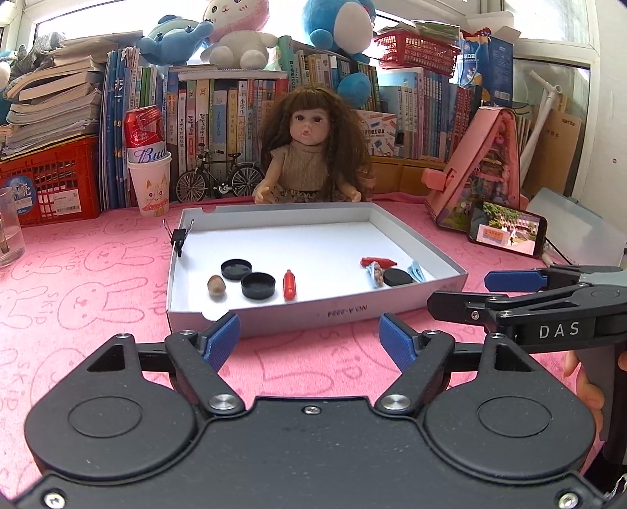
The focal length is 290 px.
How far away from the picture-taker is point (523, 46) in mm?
569

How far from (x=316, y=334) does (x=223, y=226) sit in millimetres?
234

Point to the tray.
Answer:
[392, 310]

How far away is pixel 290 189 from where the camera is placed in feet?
1.642

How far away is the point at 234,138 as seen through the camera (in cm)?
52.8

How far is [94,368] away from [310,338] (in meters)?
0.187

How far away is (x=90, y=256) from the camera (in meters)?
0.305

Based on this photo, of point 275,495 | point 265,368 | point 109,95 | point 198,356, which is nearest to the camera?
point 275,495

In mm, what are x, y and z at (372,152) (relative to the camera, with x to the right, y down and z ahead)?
(132, -203, 598)

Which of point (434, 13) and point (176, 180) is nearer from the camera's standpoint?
point (176, 180)

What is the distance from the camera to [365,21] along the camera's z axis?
51.9cm

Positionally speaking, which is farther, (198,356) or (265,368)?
(265,368)

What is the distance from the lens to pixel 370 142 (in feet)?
1.927

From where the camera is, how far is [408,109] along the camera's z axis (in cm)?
58.7

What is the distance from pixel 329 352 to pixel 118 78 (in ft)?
1.704

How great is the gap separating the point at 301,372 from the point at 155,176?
14.75 inches

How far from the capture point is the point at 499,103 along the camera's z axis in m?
0.628

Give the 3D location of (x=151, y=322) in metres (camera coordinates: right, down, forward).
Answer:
(-0.142, 0.068, 0.227)
